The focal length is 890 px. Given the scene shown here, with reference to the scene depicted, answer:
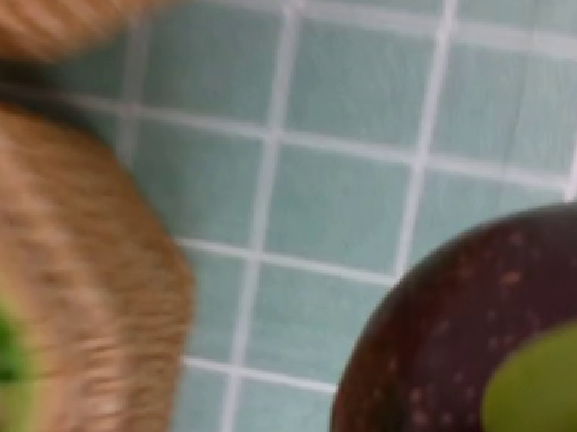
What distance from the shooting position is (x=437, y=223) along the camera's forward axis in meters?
0.293

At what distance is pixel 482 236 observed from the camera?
0.387ft

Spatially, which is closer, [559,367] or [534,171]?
[559,367]

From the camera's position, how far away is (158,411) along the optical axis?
0.259 m

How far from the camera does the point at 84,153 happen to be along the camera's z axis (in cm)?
25.6

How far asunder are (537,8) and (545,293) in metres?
0.199

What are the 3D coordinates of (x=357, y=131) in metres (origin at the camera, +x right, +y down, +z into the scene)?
(0.022, -0.027, 0.292)

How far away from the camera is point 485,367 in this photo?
0.348 feet

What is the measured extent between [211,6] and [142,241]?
8.5cm

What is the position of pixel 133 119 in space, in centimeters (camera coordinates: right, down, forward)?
(-5.1, -3.2, 29.5)

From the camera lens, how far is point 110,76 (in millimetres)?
294

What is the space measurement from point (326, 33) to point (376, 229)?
0.065 meters

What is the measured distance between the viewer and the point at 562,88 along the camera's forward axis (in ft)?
0.948

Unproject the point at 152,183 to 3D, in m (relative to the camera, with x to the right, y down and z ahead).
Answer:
(-0.045, -0.011, 0.295)

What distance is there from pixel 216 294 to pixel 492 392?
197mm

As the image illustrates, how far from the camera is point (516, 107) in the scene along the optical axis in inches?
11.41

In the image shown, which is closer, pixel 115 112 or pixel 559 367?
pixel 559 367

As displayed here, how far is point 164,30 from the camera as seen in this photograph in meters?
0.293
